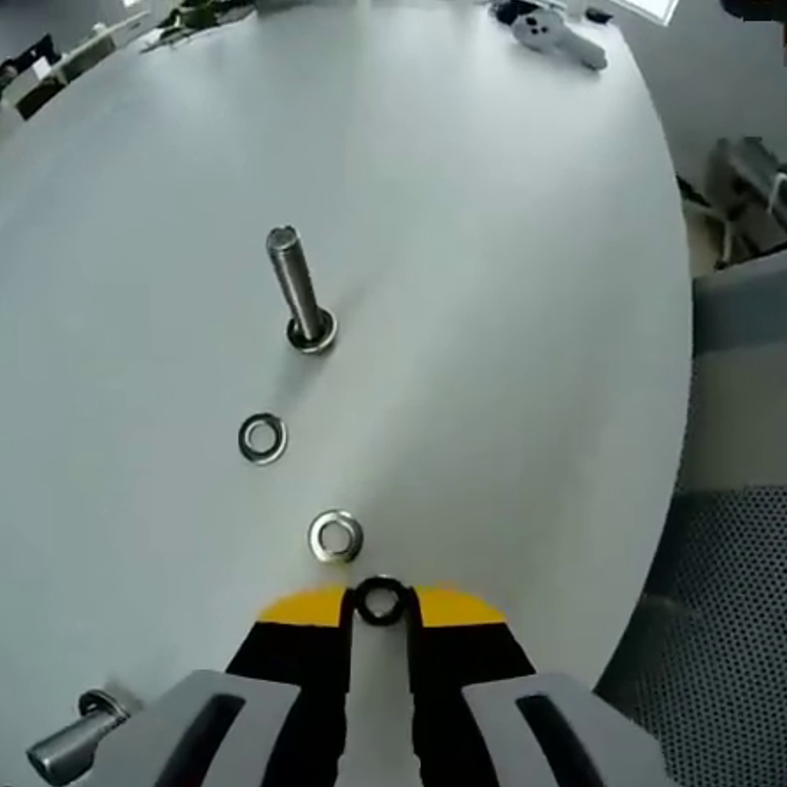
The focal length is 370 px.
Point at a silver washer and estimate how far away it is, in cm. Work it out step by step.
Location: (340, 521)
Opposite edges: (335, 510), (335, 561)
Size in pixels = 561 - 510 = 51 px
True size ~ 1.9 cm
Depth = focal length * true size / size in pixels = 370 * 1.9 / 51 = 13.8 cm
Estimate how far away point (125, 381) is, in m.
0.146
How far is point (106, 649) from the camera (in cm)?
11.5
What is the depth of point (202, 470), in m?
0.136
